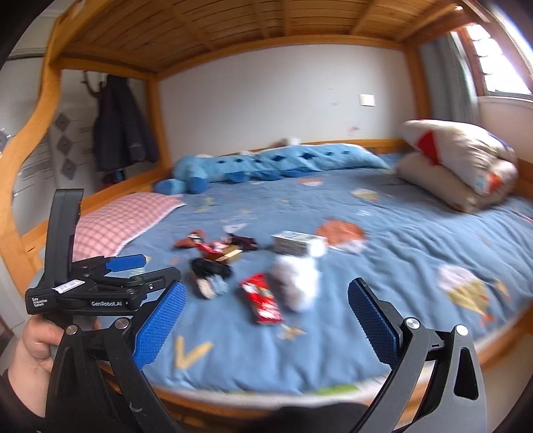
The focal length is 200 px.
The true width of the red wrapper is 4.5 centimeters.
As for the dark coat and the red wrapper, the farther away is the dark coat.
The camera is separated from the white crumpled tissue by 30.7 centimeters.
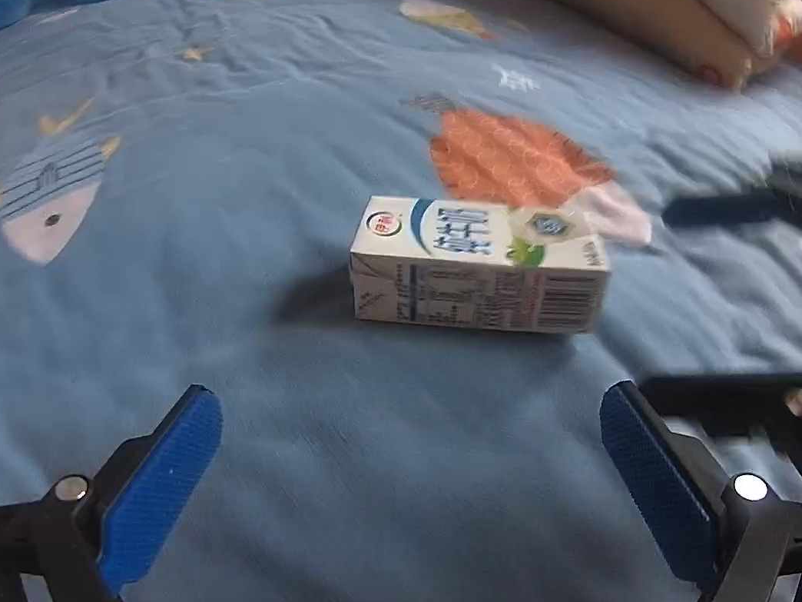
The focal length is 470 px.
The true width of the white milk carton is 6.2 centimeters.
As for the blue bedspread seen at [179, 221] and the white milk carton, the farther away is the blue bedspread.
